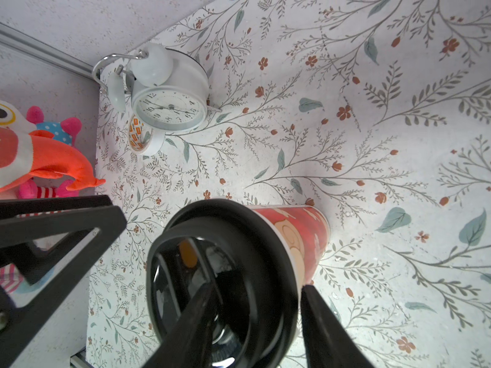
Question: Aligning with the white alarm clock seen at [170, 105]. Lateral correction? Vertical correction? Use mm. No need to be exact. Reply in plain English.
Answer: 133 mm to the left and 44 mm up in the gripper's own frame.

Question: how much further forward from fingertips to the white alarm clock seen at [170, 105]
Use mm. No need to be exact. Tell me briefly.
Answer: Still 258 mm.

